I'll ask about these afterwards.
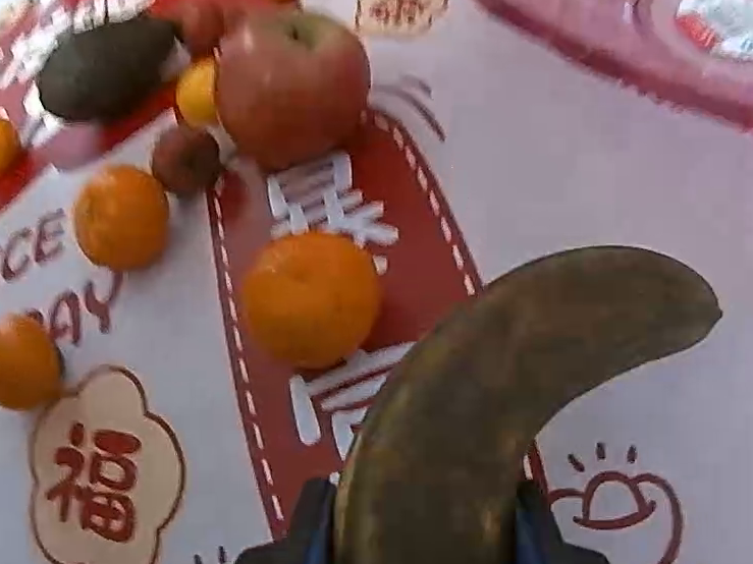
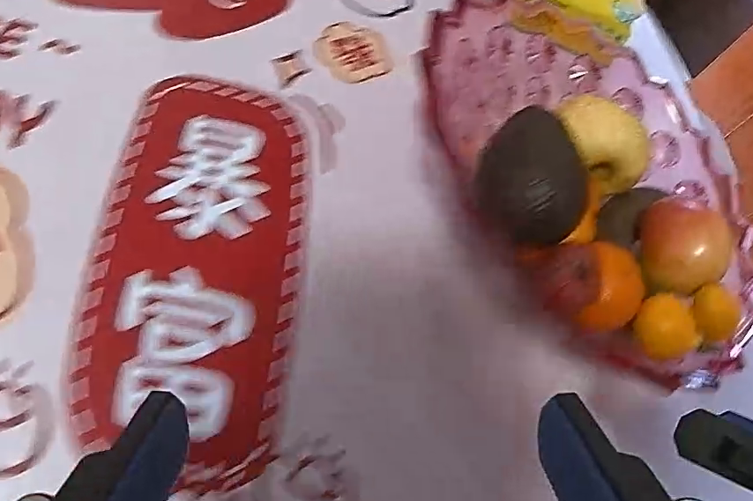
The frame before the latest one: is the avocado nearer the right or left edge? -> left
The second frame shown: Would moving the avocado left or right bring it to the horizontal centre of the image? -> left
